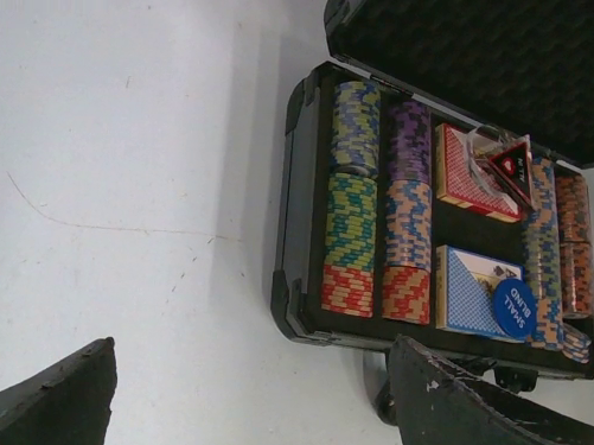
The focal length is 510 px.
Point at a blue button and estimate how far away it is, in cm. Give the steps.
Location: (512, 293)
Endpoints: (514, 279), (514, 337)
Apparent span = 337 - 279 = 58 px
Real span ~ 4.7 cm
Distance from the camera = focal length * real span / apparent span = 510 * 4.7 / 58 = 41.3 cm
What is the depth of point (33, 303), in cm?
31.0
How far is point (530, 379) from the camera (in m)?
0.43
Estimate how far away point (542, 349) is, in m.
0.44
